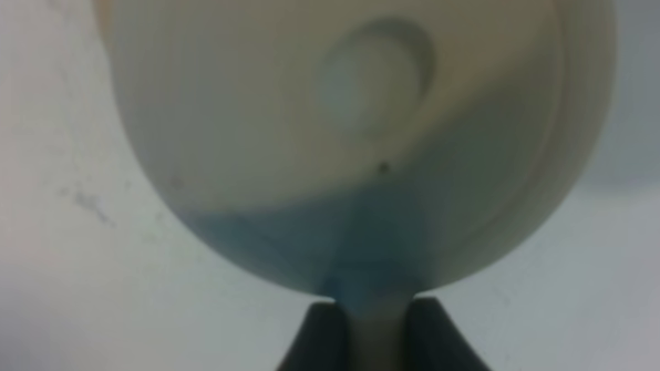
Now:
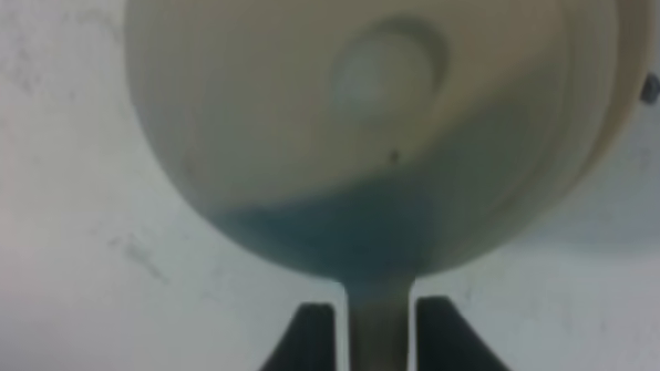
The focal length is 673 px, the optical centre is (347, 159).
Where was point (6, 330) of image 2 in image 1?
out of view
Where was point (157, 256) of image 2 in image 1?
[105, 203]
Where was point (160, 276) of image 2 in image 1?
[109, 221]
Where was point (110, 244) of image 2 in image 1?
[61, 194]
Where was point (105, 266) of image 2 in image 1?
[59, 215]
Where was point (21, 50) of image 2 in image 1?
out of view
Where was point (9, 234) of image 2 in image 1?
out of view
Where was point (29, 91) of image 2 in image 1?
out of view
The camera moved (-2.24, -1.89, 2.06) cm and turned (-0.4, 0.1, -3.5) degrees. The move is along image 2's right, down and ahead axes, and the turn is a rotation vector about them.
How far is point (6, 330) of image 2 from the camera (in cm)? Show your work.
In image 1: out of view, so can't triangulate
Estimated depth ≈ 19.2 cm
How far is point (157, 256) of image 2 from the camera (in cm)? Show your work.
In image 1: (105, 203)
Lens distortion: small
With the camera's turn undone = (105, 203) rotated by (0.4, -0.1, 3.5) degrees = (102, 183)
Disparity in y = 183 − 256 = -73 px
Pixels from centre = 183 − 159 = 24 px
Depth = (focal length × move down − pixels from centre × move ahead) ÷ disparity = (673 × (-1.89) − 24 × 2.06) ÷ (-73) = (-1271.97 − 49.44) ÷ (-73) = -1321.41 ÷ (-73) = 18.1 cm
